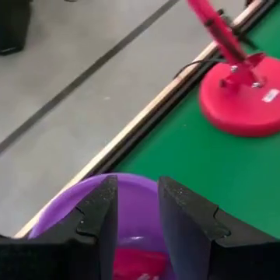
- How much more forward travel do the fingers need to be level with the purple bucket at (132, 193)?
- 132 mm
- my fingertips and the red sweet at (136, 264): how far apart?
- 244 mm
